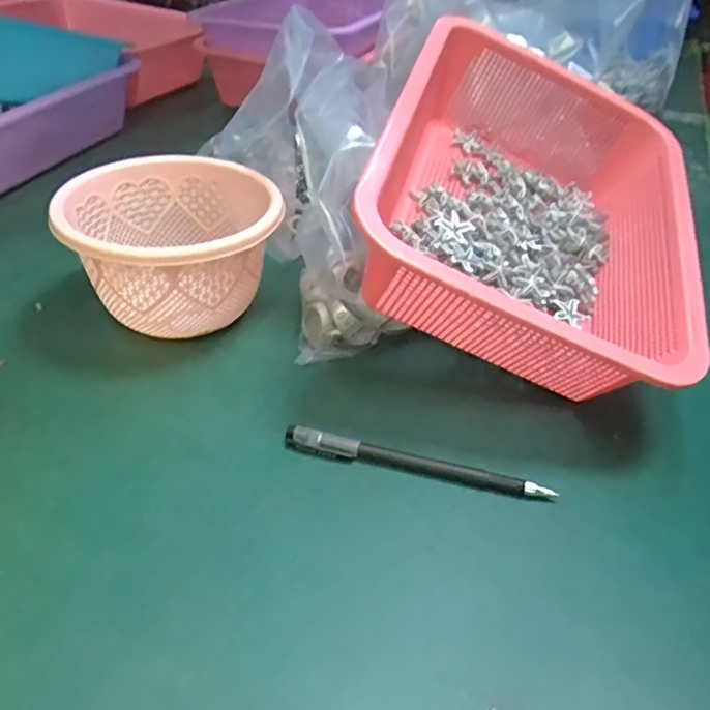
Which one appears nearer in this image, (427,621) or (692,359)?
(427,621)

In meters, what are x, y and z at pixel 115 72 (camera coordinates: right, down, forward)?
(-0.259, -0.305, 0.671)

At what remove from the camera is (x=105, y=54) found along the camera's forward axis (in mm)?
675

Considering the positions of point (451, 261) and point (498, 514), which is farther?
point (451, 261)

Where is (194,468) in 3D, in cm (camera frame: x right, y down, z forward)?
(-9.1, 6.4, 34.9)

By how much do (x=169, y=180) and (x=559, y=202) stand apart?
0.312m

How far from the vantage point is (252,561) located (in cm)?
30.6

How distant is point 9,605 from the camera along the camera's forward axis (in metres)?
0.282

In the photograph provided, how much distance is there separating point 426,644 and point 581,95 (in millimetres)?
430

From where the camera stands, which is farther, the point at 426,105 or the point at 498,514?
the point at 426,105

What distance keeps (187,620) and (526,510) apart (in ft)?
0.595

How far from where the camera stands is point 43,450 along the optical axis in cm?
35.5

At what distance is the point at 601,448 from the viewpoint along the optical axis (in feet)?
1.234

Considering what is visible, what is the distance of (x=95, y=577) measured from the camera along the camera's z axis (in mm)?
296

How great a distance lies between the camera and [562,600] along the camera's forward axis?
30.5 cm

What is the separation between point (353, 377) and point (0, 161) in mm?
396

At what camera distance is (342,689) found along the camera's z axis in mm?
263

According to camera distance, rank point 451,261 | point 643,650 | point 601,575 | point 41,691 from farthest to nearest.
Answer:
point 451,261 > point 601,575 > point 643,650 > point 41,691

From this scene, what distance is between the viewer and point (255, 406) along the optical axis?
1.283 feet

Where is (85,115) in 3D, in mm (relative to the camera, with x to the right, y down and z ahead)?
(-278, -247, 640)

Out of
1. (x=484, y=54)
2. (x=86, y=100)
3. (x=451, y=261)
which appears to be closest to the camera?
(x=451, y=261)

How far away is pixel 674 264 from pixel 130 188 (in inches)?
15.15

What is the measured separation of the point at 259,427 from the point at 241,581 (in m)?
0.102
